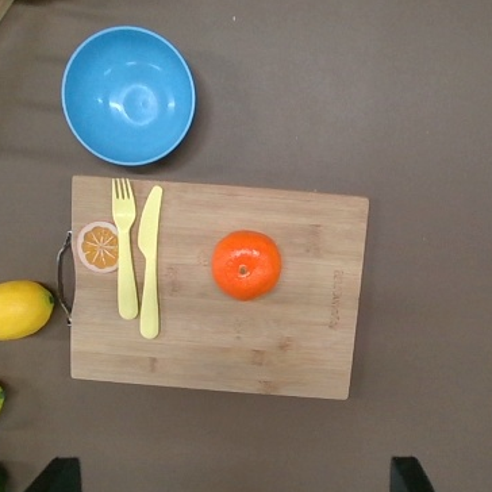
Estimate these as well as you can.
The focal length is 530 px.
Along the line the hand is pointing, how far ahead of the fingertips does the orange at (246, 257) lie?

approx. 0.38 meters

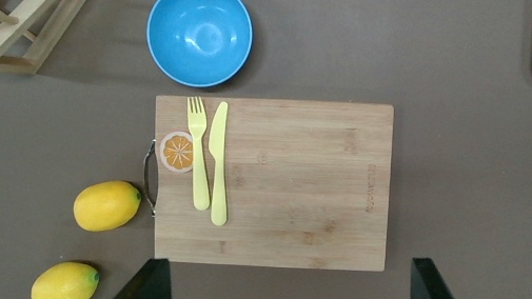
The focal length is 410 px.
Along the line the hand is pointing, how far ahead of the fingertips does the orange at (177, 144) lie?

approx. 0.40 meters

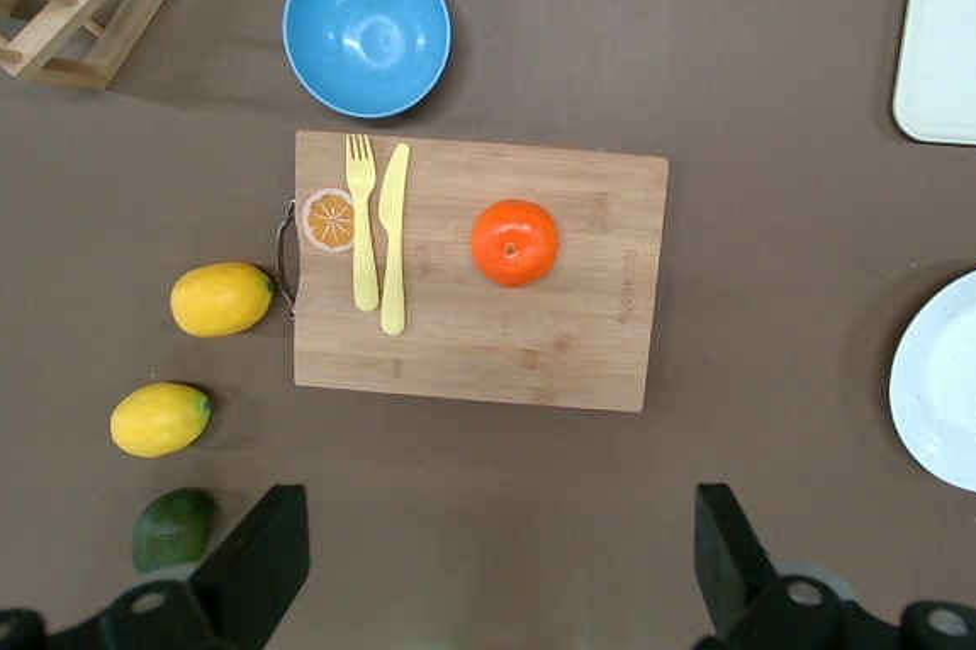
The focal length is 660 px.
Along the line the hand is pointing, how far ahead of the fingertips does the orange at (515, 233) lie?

approx. 0.38 meters

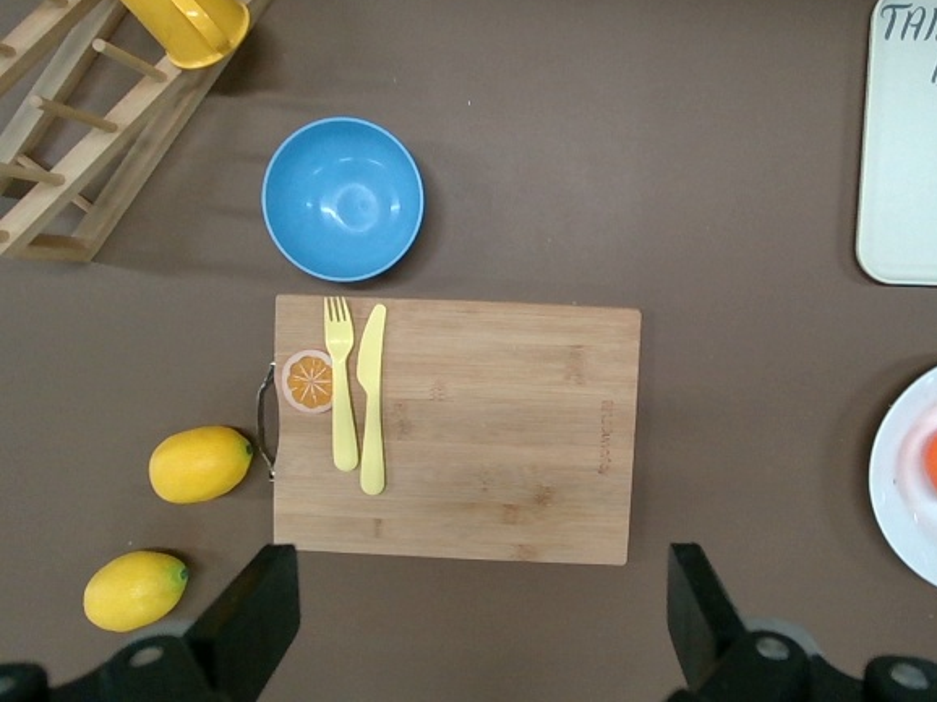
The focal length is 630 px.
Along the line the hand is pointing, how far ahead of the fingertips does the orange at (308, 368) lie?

approx. 0.40 meters

